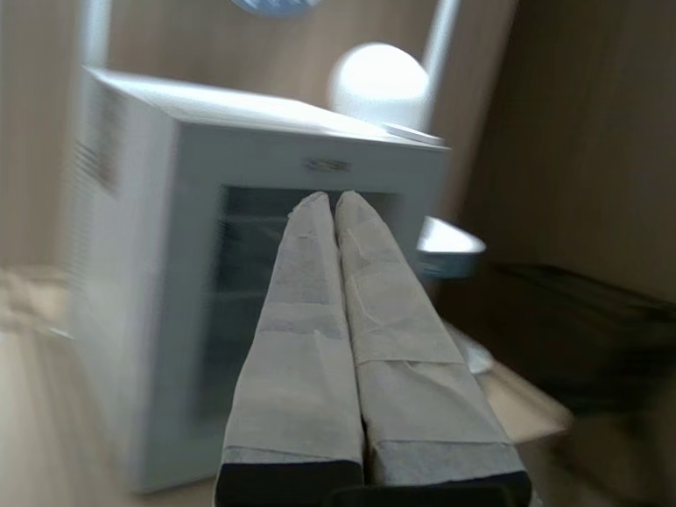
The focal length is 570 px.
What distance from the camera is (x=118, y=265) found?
0.628 m

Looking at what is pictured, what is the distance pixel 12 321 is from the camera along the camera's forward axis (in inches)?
33.93

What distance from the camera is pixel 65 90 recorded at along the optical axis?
2.759ft

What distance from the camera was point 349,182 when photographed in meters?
0.636

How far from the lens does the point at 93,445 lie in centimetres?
68.8

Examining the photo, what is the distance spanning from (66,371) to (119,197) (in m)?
0.331

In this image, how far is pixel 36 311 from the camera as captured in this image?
886mm

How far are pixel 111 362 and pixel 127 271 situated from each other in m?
0.131

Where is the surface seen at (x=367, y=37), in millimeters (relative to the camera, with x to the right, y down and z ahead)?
(53, -407, 1074)

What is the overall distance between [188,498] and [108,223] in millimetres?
331

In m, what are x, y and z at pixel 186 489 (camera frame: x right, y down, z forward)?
(-0.174, 0.271, 0.643)

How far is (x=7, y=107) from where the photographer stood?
81.1cm

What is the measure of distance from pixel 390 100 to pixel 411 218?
316 millimetres

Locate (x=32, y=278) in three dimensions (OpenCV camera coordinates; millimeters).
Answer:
(-529, 44, 944)

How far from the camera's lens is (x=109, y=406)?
670 mm

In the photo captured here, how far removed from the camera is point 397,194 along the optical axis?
0.697 metres
